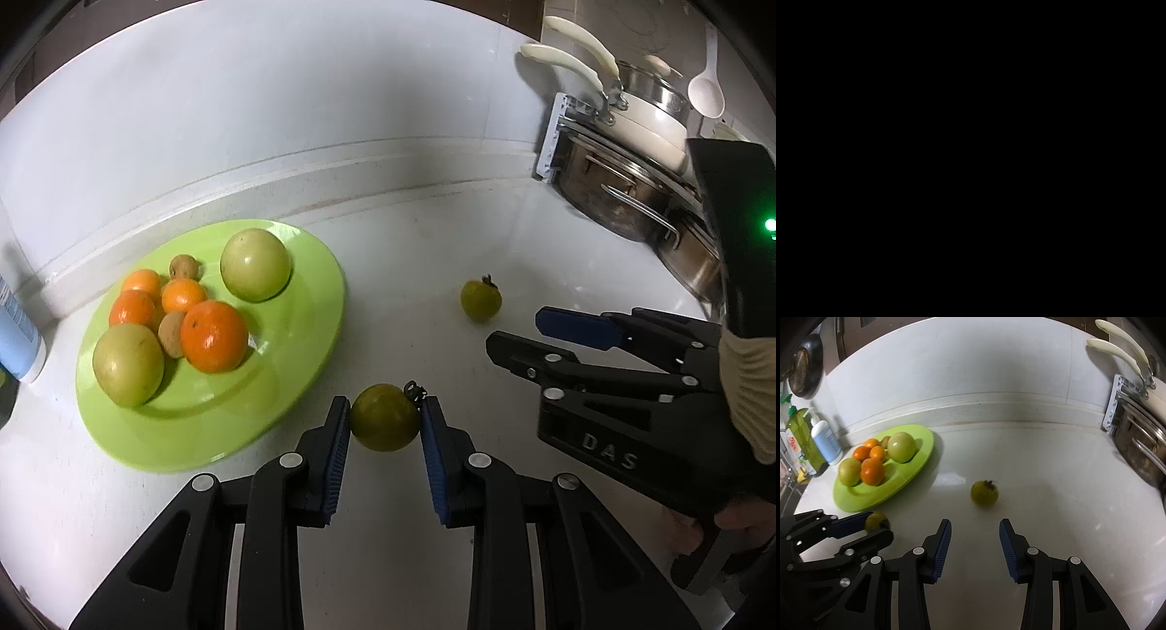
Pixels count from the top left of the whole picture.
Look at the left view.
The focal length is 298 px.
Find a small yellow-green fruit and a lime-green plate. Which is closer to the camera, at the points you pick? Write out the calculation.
Small yellow-green fruit: pixel (383, 429), depth ≈ 10.6 cm
Lime-green plate: pixel (301, 320), depth ≈ 17.3 cm
Depths: 10.6 < 17.3
Closer to the camera: small yellow-green fruit
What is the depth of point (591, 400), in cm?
7.7
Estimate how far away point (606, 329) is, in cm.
12.7
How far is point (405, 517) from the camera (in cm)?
11.9
